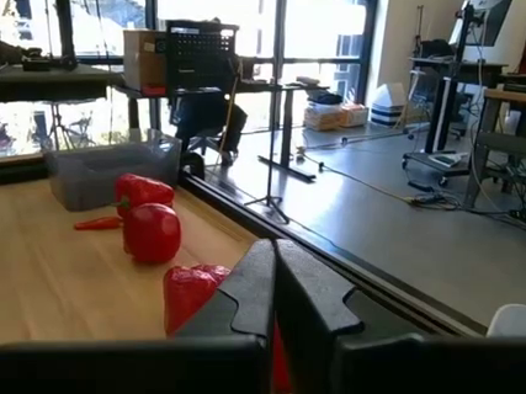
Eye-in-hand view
Q: Compared with 13 centimetres, is the red tomato at pixel (153, 229) wider? Answer yes or no.
A: no
Q: Looking through the camera, how would the red tomato at pixel (153, 229) have to move, left/right, up/down and forward/back, to end up at the red pepper at pixel (142, 191)?
A: 3.3 centimetres left, then 4.1 centimetres up, then 8.5 centimetres forward
